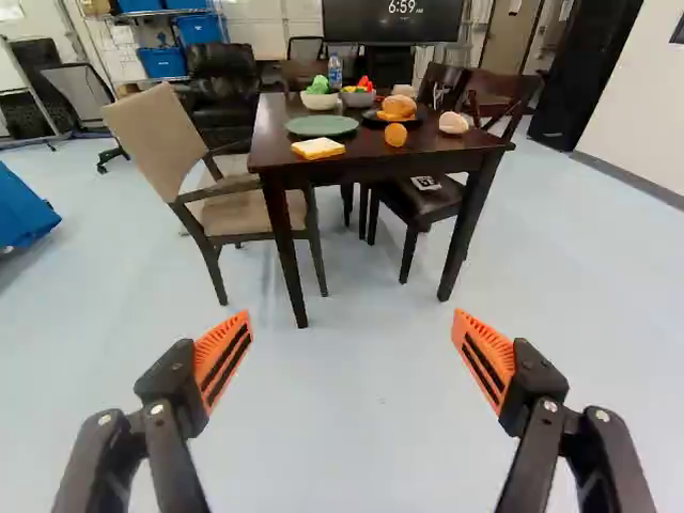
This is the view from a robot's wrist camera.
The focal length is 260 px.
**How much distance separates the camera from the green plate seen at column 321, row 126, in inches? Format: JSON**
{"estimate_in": 34.2}

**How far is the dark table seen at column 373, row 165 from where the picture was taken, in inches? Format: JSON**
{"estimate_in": 27.6}

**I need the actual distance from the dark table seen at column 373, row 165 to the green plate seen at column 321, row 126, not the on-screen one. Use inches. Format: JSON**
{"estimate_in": 12.4}

